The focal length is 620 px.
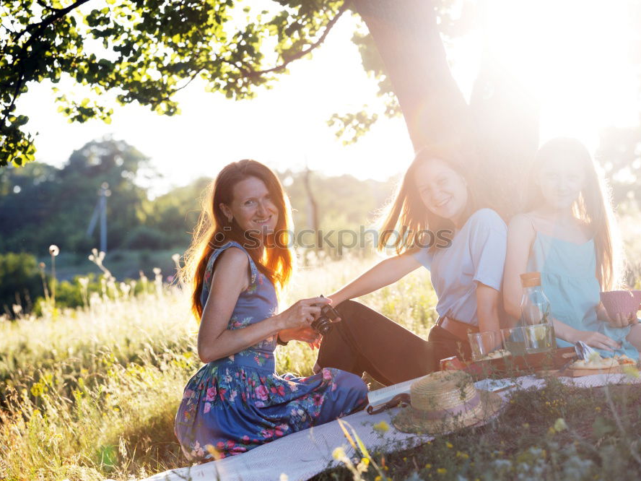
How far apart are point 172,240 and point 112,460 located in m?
44.8

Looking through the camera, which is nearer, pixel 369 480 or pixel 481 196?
pixel 369 480

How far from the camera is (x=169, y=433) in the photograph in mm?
4482

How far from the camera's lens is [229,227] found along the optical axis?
3690 mm

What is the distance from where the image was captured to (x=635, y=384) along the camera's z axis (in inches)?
115

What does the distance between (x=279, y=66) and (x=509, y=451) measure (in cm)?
390

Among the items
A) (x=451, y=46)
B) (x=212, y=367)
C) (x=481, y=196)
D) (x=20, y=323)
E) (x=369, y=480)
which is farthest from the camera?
(x=20, y=323)

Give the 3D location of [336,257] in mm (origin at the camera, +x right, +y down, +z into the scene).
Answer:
(318, 346, 12583)

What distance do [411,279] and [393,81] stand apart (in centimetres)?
330

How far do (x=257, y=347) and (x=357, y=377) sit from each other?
65cm

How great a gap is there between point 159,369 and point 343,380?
3194 mm

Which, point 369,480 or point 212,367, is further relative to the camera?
point 212,367

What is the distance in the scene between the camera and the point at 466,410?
2.80m

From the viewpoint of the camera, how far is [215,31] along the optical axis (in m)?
5.23

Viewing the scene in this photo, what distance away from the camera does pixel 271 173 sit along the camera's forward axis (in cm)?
377

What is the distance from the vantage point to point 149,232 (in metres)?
47.2

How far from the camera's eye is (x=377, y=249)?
14.5ft

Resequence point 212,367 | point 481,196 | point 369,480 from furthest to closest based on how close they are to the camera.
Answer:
1. point 481,196
2. point 212,367
3. point 369,480

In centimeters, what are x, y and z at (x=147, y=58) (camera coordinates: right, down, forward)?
(-142, -149, 510)

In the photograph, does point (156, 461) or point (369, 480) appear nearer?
point (369, 480)

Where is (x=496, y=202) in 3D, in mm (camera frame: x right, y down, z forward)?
(1215, -261, 4228)

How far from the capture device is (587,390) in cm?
295

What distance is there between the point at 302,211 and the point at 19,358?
49761 millimetres
